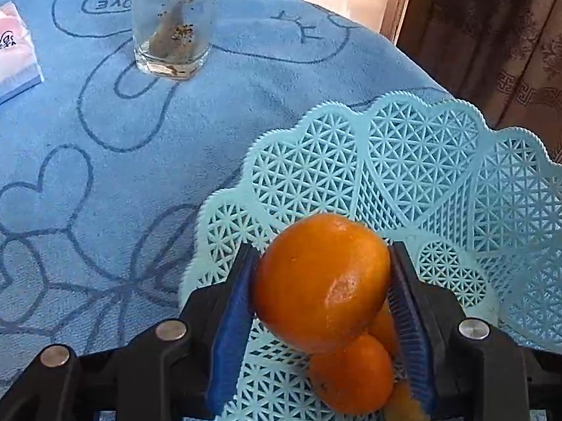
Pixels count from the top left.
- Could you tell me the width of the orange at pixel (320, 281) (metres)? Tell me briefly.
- The real-world width of the orange at pixel (320, 281) is close to 0.035 meters.
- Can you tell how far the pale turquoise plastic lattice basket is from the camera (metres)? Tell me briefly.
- The camera sees the pale turquoise plastic lattice basket at a depth of 0.221 meters.
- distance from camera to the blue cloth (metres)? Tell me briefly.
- The blue cloth lies at roughly 0.198 meters from the camera.
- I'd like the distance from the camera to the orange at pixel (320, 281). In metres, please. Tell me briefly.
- The orange at pixel (320, 281) has a depth from the camera of 0.099 meters.
